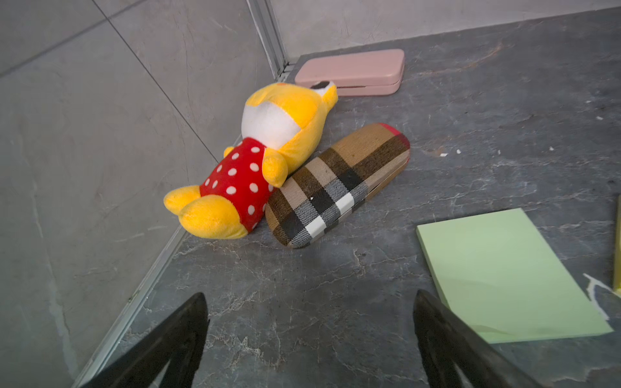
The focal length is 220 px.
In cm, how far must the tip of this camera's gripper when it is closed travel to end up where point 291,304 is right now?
9.2

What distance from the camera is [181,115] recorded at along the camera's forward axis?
31.8 cm

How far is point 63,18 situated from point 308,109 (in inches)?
9.75

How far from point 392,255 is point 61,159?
1.045ft

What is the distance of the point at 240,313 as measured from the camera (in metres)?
0.183

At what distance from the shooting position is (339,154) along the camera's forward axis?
0.703 ft

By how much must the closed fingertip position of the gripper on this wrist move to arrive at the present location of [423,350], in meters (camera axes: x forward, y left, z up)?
(-0.008, -0.046, -0.012)

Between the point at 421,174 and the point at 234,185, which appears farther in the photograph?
the point at 421,174

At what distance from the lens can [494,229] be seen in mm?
162

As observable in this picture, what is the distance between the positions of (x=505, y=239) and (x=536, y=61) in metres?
0.256

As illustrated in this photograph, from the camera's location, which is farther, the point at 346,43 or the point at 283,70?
the point at 283,70

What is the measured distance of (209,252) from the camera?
0.229 meters

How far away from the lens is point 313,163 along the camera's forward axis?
0.705 feet

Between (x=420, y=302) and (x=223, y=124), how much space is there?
0.388 meters

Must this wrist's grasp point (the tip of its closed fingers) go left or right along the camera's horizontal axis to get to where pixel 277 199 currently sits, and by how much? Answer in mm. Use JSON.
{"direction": "left", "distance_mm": 31}

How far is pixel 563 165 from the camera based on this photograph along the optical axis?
0.612 feet

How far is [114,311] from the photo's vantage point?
0.251 metres

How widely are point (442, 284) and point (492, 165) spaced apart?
12.7 cm

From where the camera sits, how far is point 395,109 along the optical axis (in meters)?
0.286

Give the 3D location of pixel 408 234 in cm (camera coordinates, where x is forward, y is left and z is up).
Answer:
(18.7, -8.5, -3.9)

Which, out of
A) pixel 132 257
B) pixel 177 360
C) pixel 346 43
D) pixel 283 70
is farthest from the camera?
pixel 283 70

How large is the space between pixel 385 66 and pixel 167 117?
306 millimetres

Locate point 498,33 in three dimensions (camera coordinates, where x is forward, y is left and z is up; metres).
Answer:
(0.326, -0.285, 0.215)

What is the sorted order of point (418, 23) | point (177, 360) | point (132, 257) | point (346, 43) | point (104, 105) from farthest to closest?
point (346, 43) > point (418, 23) > point (132, 257) > point (104, 105) > point (177, 360)

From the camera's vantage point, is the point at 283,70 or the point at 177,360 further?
the point at 283,70

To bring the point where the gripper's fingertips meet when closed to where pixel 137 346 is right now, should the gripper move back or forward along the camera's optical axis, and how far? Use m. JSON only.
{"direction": "back", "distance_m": 0.034}

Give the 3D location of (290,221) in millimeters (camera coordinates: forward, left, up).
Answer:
(188, 16, -29)
